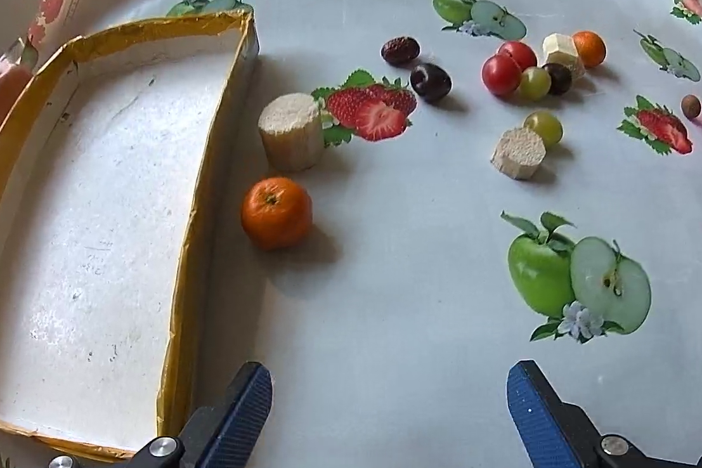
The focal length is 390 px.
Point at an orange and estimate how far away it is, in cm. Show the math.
Pixel: (275, 207)
Edge pixels: (276, 177), (276, 248)
Size in the image = 248 - 177 = 71 px
True size ~ 3.5 cm
Depth = focal length * true size / size in the image = 390 * 3.5 / 71 = 19.2 cm
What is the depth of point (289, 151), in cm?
20.6
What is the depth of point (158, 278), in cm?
18.0
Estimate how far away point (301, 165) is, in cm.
21.7
